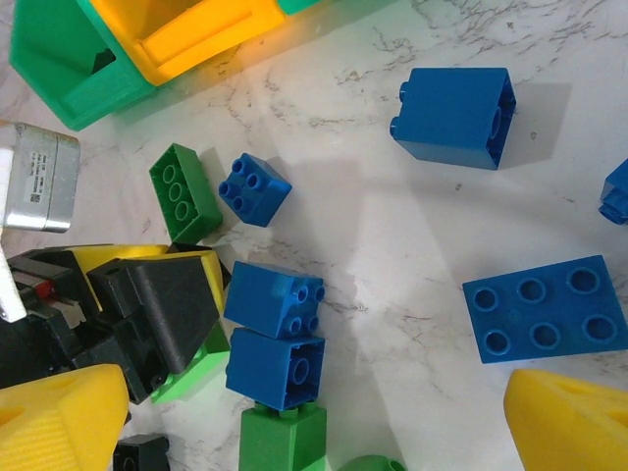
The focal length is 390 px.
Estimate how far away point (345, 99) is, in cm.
21.9
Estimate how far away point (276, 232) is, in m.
0.24
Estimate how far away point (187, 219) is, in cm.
25.1
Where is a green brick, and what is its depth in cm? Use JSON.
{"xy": [285, 441], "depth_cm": 17.7}
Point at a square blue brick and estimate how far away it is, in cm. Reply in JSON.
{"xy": [454, 118], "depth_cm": 15.1}
